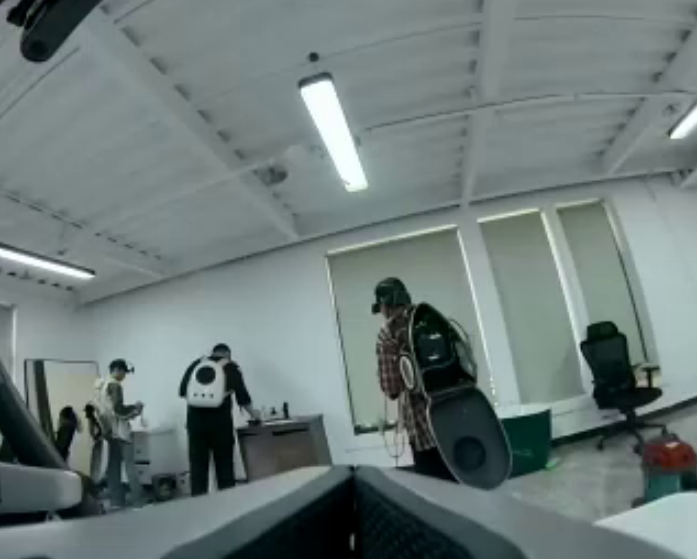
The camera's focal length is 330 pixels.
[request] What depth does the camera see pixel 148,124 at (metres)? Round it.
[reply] 1.94 metres.
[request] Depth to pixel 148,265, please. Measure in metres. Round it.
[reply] 3.67 metres.
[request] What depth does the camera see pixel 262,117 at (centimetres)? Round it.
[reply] 218 centimetres.
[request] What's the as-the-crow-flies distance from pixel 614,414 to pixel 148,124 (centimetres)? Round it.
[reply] 473 centimetres.
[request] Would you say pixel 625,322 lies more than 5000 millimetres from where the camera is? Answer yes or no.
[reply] No.
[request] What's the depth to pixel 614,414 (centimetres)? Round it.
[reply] 263 centimetres.
